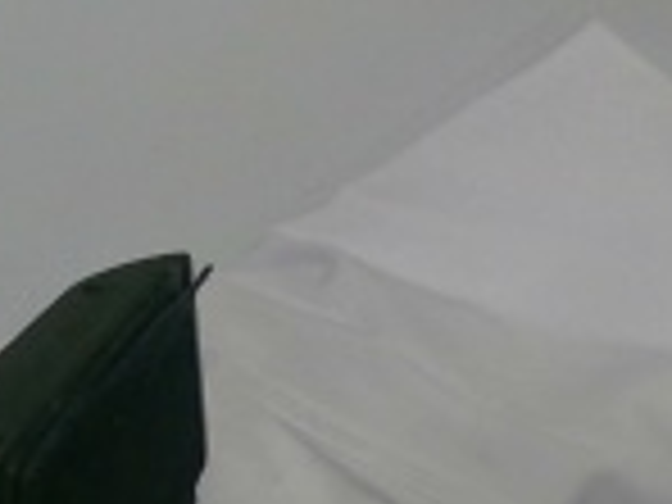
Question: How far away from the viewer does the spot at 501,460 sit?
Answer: 21.8 cm.

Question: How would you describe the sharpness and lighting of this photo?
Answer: Blurry, with dim, flat lighting

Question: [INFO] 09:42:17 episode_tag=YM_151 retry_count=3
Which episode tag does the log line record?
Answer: The log line records the episode tag YM_151.

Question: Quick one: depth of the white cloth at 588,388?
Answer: 22.5 cm.

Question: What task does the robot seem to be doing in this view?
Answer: It seems to be handling or folding a piece of soft, white, cloth-like material.

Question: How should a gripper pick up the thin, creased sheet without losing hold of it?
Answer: Pinch a corner or raised fold gently and lift slowly so it doesn't slip.

